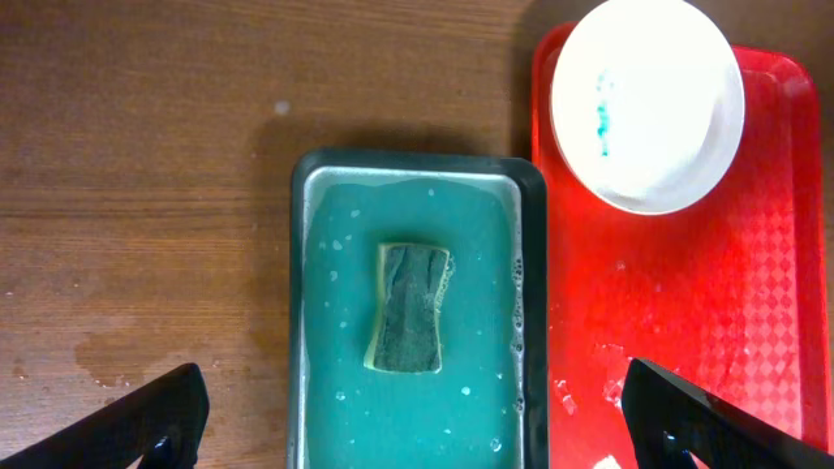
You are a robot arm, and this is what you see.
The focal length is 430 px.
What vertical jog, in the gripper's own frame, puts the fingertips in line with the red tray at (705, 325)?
Down 17.3cm
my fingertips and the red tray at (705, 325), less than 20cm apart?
No
